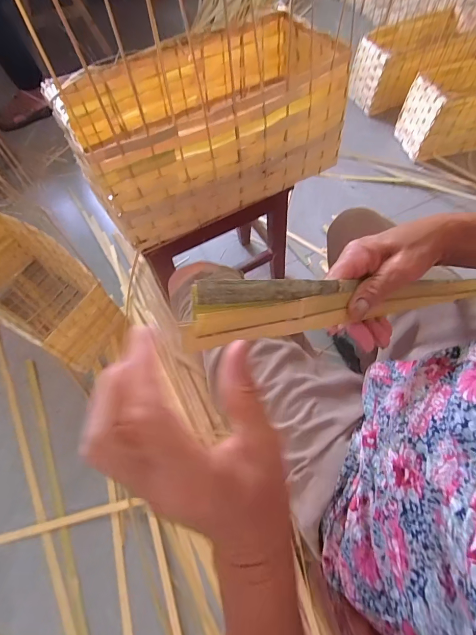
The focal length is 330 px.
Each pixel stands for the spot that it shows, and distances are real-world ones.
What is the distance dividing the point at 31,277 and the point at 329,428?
1.037 meters

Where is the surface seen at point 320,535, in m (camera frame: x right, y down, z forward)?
(0.088, 0.232, 0.360)

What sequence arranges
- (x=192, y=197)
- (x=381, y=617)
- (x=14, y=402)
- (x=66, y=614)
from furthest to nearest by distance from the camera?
1. (x=14, y=402)
2. (x=66, y=614)
3. (x=192, y=197)
4. (x=381, y=617)

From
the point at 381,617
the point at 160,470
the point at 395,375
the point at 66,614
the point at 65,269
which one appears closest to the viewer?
the point at 160,470

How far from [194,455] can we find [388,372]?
322 mm

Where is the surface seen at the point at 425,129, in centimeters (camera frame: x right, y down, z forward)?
(60.8, -60.8, 105.1)

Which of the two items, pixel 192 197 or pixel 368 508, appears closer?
pixel 368 508

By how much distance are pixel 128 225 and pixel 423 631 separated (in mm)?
561

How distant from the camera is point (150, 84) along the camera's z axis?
1.754ft

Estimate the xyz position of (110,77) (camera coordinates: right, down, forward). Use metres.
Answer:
(-0.197, -0.371, 0.500)

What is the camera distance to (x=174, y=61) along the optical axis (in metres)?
0.521

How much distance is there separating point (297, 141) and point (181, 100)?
9.11 inches

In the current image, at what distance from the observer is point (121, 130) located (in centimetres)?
58.2

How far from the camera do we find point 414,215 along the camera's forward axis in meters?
1.043

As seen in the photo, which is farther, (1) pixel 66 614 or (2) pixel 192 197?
(1) pixel 66 614

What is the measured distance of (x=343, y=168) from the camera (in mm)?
1168

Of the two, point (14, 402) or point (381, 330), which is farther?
point (14, 402)

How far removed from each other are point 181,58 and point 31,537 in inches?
38.99

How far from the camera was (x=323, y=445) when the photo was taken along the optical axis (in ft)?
1.138

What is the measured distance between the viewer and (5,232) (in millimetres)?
953

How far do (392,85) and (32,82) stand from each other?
1.447m

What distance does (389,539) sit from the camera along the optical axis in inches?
11.19

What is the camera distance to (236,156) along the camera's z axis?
497 mm
